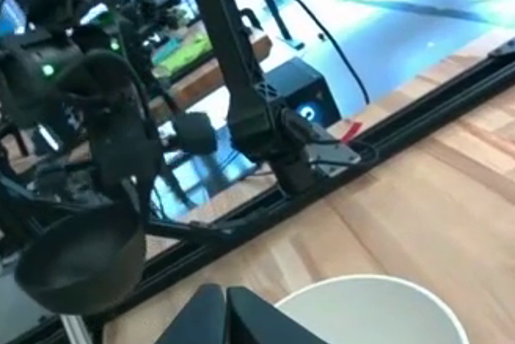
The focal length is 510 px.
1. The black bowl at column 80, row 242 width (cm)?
14.2
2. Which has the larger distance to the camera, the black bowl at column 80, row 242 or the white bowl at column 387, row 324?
black bowl
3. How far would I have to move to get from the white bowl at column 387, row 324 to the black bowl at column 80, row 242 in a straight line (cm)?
38.2
